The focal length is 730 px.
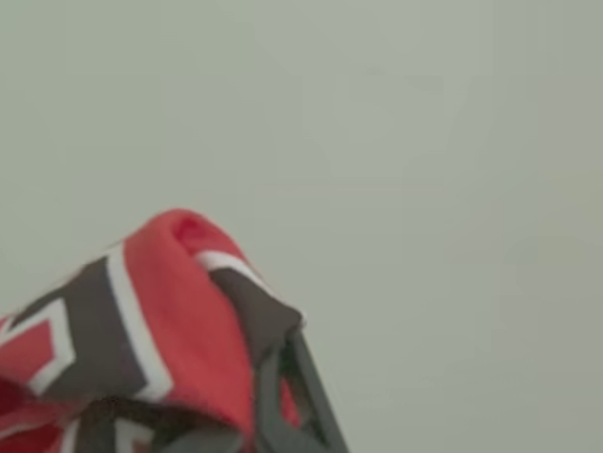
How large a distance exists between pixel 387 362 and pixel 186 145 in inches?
9.48

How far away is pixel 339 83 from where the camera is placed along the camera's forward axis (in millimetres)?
520

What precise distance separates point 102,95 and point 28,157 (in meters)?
0.058

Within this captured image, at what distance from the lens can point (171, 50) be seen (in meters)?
0.455

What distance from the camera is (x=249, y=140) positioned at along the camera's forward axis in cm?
49.1

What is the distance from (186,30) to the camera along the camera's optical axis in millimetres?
456

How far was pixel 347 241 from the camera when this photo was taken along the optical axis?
0.551m

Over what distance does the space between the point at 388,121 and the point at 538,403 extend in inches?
11.14

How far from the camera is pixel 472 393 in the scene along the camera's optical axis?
0.603 metres

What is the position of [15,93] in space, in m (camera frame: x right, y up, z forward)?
(-0.168, 0.078, 0.414)

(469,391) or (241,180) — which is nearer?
(241,180)

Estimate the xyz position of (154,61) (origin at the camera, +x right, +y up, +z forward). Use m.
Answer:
(-0.093, 0.103, 0.450)

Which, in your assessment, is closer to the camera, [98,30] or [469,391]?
[98,30]

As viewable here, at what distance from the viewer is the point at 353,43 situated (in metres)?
0.521

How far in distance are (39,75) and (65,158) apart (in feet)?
0.165

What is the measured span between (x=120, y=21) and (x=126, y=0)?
0.041 feet

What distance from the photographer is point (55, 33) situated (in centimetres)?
41.9

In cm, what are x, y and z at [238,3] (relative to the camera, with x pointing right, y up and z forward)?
(-4.2, 14.3, 47.0)

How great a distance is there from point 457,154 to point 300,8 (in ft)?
0.568

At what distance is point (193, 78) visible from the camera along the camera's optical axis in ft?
1.525
